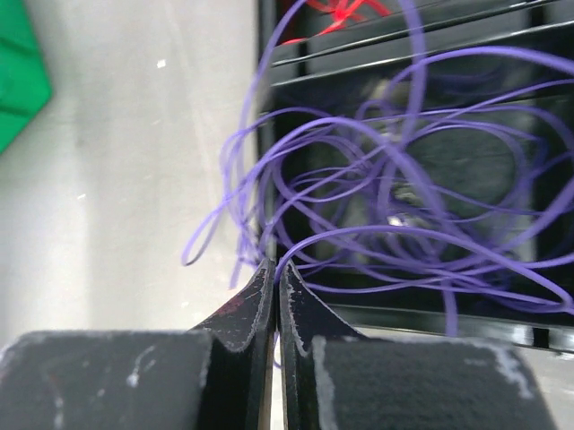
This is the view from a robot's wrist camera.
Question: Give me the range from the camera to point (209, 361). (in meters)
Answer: around 0.032 meters

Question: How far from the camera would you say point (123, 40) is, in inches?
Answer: around 13.1 inches

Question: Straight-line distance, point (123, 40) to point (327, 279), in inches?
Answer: around 11.7 inches

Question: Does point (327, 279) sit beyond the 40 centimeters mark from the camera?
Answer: no

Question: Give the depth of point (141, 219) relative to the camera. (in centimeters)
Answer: around 31.9 centimeters

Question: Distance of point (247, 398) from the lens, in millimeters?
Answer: around 56 millimeters

